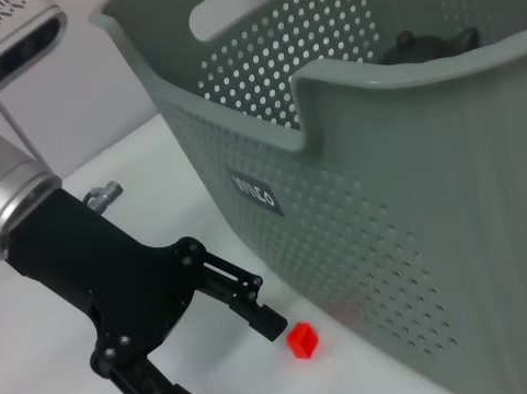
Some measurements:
[request] How wide is the small red block where the fingers would close on it? Answer in centimeters.
[reply] approx. 1.9 cm
[request] How far off is the small red block from whoever took this picture? Answer in centimeters.
[reply] approx. 38.6 cm
